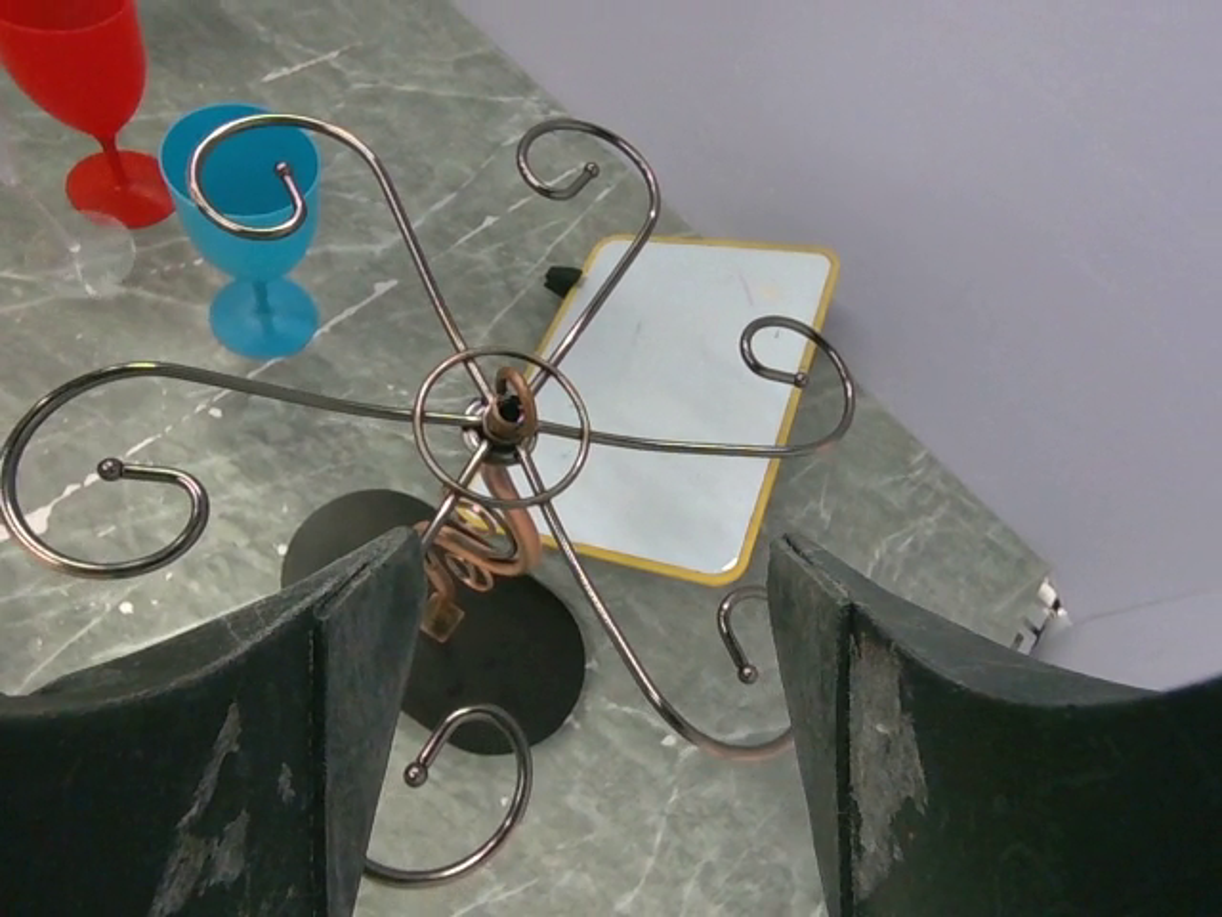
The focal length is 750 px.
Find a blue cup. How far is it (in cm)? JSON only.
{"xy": [260, 316], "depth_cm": 55.7}
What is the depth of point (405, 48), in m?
0.720
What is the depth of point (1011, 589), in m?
0.693
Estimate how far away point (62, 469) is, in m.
0.481
